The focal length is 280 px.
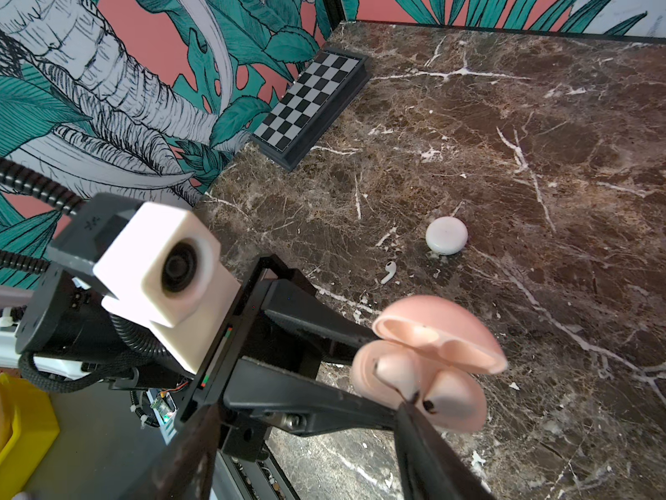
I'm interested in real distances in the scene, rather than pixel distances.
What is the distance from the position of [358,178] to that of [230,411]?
42.1 cm

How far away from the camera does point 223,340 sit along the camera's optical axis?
0.473 ft

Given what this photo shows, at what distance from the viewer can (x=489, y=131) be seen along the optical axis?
447 mm

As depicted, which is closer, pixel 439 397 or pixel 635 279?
pixel 439 397

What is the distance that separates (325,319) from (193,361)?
0.071 metres

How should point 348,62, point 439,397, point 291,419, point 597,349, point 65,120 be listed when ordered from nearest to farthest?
point 439,397 < point 291,419 < point 597,349 < point 65,120 < point 348,62

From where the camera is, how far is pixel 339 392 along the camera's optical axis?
0.379 feet

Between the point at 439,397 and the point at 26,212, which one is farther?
the point at 26,212

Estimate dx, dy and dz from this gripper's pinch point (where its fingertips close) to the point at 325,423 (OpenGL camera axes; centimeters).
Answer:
(0.7, -3.0, -5.0)

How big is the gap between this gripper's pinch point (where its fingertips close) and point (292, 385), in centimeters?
2.9

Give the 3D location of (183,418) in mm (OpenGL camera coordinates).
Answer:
(-74, -77, -128)

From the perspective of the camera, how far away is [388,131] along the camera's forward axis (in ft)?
1.685

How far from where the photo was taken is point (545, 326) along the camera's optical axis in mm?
327

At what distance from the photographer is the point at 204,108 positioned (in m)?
0.596

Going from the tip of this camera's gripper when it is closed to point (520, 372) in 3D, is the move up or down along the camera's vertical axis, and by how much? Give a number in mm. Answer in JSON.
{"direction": "down", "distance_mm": 69}

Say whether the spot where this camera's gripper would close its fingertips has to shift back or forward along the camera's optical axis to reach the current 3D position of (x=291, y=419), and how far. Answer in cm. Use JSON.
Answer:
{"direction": "forward", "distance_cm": 5.4}

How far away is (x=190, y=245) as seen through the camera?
10.1cm

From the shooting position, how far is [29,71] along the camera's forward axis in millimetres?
385

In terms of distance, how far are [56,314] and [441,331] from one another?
0.622 feet

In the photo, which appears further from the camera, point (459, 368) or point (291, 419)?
point (291, 419)

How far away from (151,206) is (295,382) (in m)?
0.088

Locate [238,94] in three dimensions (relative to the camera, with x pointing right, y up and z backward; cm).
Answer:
(-22.3, 33.6, -63.9)

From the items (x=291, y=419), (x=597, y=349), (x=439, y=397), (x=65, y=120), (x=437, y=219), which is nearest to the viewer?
(x=439, y=397)

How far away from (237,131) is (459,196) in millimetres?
527

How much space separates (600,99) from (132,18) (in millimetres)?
708

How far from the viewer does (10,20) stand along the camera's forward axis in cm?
35.5

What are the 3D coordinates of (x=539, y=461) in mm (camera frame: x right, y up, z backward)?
(195, -189, -283)
